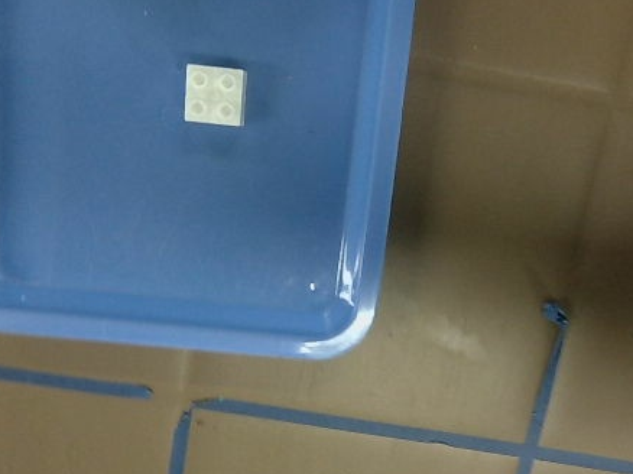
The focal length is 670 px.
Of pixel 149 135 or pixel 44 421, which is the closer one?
pixel 149 135

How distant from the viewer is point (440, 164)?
441 mm

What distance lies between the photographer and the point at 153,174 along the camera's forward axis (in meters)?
0.448

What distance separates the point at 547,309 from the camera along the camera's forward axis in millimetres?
455

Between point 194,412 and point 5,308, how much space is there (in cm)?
14.3

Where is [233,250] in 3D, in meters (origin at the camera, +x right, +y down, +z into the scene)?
(-0.055, 0.009, 0.453)

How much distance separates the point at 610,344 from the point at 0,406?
17.11 inches

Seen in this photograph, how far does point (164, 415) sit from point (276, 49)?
10.41 inches

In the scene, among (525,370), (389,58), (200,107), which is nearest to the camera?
(389,58)

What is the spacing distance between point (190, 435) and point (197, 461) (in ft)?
0.070

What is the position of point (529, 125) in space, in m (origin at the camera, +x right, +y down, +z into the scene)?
(0.140, -0.074, 0.434)

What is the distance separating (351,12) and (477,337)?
9.17 inches

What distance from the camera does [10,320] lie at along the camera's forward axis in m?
0.419

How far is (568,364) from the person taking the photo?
46.4 cm

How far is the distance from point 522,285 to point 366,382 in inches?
5.09

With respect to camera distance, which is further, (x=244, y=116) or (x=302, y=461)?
(x=302, y=461)

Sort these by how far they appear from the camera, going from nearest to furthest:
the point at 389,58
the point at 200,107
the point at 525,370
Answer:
the point at 389,58, the point at 200,107, the point at 525,370

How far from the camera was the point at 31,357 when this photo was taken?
0.479 metres

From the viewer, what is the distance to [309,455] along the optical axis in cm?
48.5

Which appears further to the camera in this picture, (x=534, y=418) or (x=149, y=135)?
(x=534, y=418)

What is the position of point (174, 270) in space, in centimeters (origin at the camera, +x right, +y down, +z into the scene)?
(-9.5, 2.3, 45.5)

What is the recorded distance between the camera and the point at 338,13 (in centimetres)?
42.4

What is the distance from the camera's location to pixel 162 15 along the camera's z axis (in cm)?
43.0
